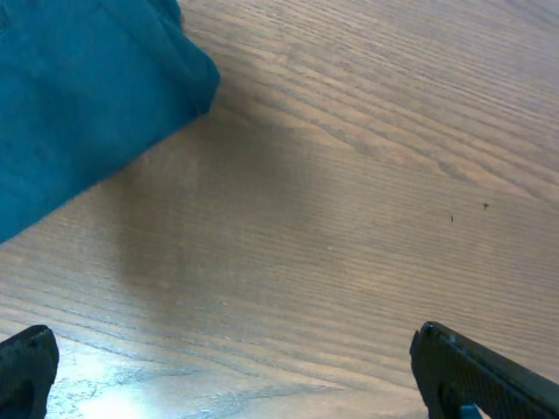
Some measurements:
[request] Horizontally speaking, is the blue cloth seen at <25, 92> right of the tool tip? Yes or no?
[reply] no
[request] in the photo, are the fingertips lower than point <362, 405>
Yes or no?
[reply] no
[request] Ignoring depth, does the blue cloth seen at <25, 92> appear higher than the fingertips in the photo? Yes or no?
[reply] yes
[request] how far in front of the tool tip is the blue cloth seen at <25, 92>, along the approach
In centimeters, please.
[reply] 16.6 cm
